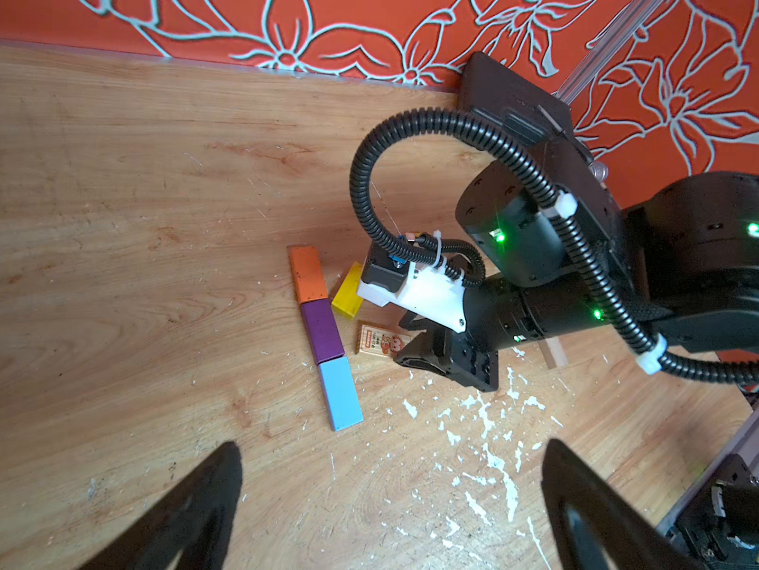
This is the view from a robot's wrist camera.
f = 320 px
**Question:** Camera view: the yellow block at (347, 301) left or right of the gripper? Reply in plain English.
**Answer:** The yellow block at (347, 301)? left.

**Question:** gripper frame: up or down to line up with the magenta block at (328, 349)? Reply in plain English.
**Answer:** In the tool frame, pointing straight at the magenta block at (328, 349) requires the gripper to move down.

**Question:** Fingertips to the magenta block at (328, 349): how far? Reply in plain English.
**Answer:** approx 23.6 cm

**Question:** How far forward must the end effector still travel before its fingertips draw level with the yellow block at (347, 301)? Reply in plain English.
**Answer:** That'd be 23.9 cm.

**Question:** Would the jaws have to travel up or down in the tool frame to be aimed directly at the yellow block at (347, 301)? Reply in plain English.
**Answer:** In the gripper frame, pointing straight at the yellow block at (347, 301) requires the gripper to move down.

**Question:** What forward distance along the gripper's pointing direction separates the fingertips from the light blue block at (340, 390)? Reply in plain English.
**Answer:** I'd say 16.7 cm.

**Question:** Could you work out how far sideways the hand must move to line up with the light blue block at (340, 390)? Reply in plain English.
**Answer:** For the light blue block at (340, 390): 5.0 cm to the left.

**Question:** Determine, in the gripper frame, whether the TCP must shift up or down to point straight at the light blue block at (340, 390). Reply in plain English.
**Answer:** For pointing at the light blue block at (340, 390), the required vertical shift in the end effector's frame is down.

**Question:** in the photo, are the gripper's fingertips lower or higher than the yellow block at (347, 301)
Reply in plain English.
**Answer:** The gripper's fingertips are lower in the photo.

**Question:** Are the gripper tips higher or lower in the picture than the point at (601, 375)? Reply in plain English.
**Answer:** The gripper tips are lower in the picture.

